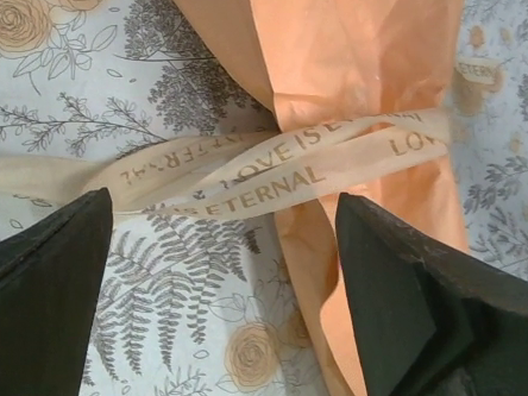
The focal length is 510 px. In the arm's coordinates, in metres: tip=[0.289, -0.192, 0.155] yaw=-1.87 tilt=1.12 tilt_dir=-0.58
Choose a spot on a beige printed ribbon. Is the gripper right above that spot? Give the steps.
Beige printed ribbon: at (276, 171)
Spot straight below the gripper: (92, 216)
Error right in the picture ~ 0.079 m
Error up in the picture ~ 0.023 m
Picture right, in the arm's axes = (cos(yaw), sin(yaw)) = (cos(-1.87), sin(-1.87)) = (-0.295, -0.956)
Picture up, in the arm's axes = (-sin(yaw), cos(yaw)) = (0.956, -0.295)
Move = error right * picture right + error up * picture up = 0.079 * (-0.295, -0.956) + 0.023 * (0.956, -0.295) = (-0.001, -0.082) m
Target = tip + move = (0.289, -0.192) + (-0.001, -0.082) = (0.288, -0.274) m
Length of the move = sqrt((-0.001)**2 + (-0.082)**2) = 0.082 m
Lined up (within 0.02 m)? 0.082 >= 0.02, so no
